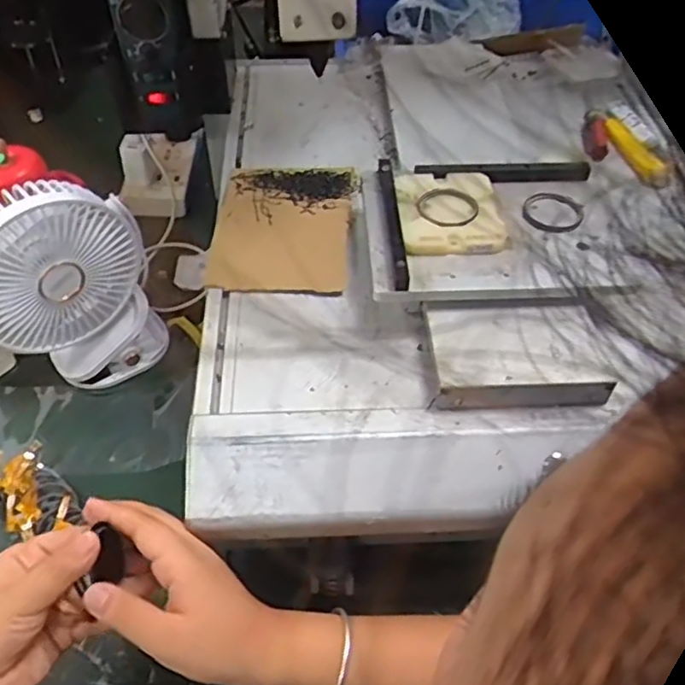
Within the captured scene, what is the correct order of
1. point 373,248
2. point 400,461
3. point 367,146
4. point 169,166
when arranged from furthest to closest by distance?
point 169,166
point 367,146
point 373,248
point 400,461

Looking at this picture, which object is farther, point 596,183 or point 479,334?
point 596,183

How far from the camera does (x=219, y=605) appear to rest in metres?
0.39

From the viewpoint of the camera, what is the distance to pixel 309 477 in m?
0.43

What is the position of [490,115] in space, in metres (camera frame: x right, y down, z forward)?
(0.153, -0.234, 0.687)

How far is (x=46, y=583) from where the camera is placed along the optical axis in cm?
37.5

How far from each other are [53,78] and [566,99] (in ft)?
2.43

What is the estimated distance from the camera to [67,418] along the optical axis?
2.225ft

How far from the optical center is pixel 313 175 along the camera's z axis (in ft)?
1.98

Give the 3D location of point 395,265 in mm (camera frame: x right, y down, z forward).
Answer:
(37, -54, 465)

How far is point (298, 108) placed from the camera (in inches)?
27.13

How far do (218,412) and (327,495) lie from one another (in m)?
0.09

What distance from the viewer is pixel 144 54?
0.63 m

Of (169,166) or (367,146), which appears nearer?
(367,146)

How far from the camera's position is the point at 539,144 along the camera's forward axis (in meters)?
0.73

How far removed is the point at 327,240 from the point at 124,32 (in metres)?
0.28

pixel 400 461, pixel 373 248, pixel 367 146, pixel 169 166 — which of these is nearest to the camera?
pixel 400 461

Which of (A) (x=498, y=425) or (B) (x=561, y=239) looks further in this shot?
(B) (x=561, y=239)

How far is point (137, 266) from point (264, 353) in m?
0.20

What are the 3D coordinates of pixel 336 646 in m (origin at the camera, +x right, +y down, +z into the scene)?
(-0.003, 0.187, 0.408)

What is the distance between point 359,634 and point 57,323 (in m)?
0.37

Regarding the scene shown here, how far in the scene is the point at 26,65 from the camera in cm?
98.4

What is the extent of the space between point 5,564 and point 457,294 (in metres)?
0.34
